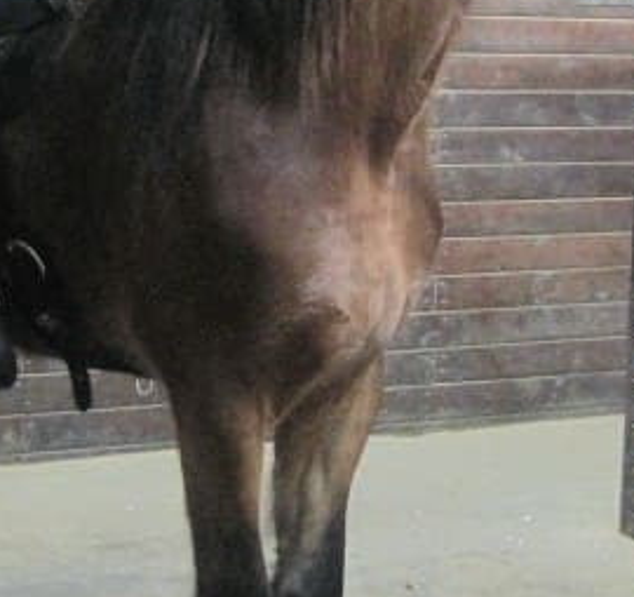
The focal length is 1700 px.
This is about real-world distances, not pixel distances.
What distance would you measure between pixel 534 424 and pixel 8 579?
2.00 metres

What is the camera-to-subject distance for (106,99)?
235cm

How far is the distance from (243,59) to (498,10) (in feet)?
10.1

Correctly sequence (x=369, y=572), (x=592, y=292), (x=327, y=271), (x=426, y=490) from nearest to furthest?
1. (x=327, y=271)
2. (x=369, y=572)
3. (x=426, y=490)
4. (x=592, y=292)

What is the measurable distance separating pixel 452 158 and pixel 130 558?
70.4 inches

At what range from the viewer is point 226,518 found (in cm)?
225

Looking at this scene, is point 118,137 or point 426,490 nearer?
point 118,137

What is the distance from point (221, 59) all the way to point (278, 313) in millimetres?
334

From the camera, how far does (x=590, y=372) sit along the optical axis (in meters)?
5.34

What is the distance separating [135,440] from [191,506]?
2557mm

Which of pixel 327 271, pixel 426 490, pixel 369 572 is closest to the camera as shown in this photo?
pixel 327 271

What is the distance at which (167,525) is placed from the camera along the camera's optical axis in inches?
163

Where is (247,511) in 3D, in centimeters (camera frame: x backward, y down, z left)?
(-225, 28, 9)

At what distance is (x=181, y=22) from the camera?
2235 mm

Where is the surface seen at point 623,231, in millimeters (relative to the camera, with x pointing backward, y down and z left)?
(-5365, -213, -975)

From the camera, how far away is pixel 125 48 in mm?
2336

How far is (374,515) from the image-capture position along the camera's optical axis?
421 centimetres

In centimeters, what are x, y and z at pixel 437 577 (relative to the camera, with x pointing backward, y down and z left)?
(-373, 61, -27)

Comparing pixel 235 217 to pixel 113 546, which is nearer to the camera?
pixel 235 217

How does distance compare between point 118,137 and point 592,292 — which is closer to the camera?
point 118,137

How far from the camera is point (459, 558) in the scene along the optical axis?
3874 millimetres

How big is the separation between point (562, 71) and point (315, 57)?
10.6ft

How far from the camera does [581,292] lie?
17.4ft
